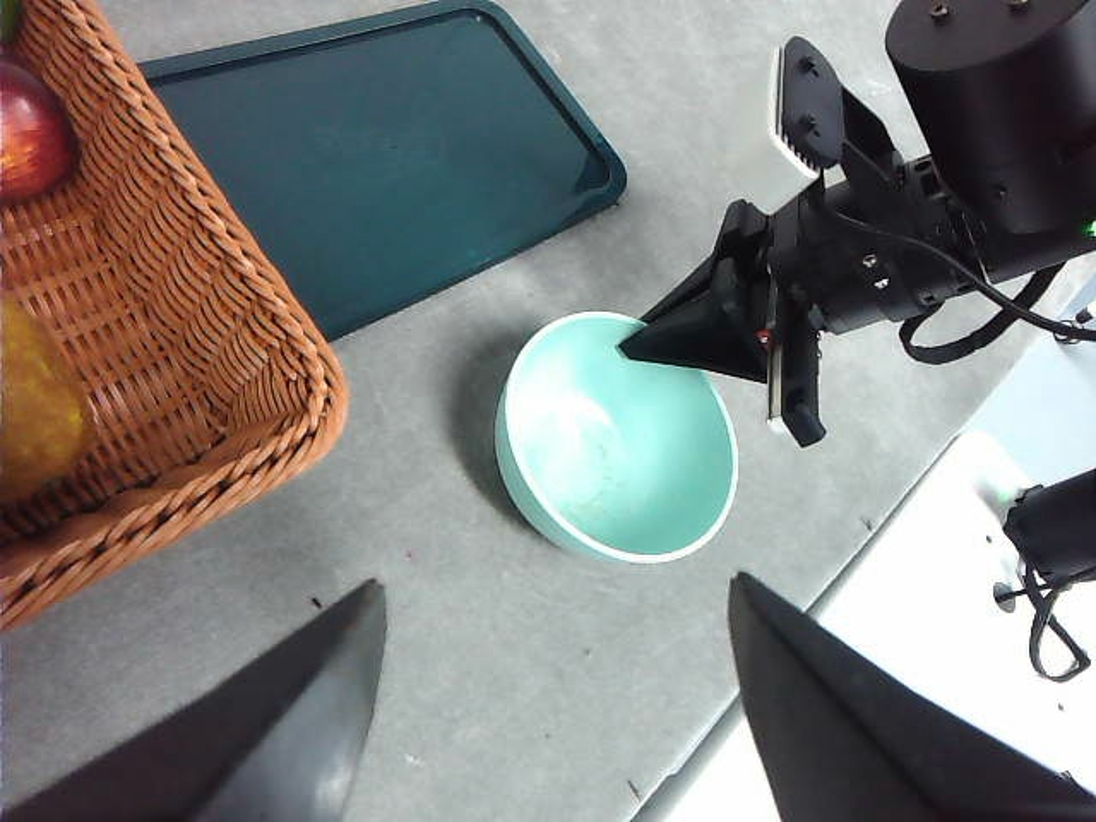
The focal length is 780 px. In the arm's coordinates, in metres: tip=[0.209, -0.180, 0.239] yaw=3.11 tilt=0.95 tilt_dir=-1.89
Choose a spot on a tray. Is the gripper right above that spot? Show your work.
Tray: pixel (369, 154)
Going straight down, the gripper lands at: (350, 762)
Error right in the image: about -0.033 m (measured in the arm's xy plane; from this camera angle, the point appears right of the landing spot)
Error up in the image: about 0.291 m
Image right, in the arm's axes = (cos(yaw), sin(yaw)) = (cos(3.11), sin(3.11)) = (-1.000, 0.032)
Image up, in the arm's axes = (-sin(yaw), cos(yaw)) = (-0.032, -1.000)
Move = error right * image right + error up * image up = -0.033 * (-1.000, 0.032) + 0.291 * (-0.032, -1.000) = (0.024, -0.292) m
Target = tip + move = (0.209, -0.180) + (0.024, -0.292) = (0.233, -0.472) m
Length of the move = sqrt(0.024^2 + (-0.292)^2) = 0.293 m
Lined up (within 0.02 m)? 0.293 >= 0.02, so no
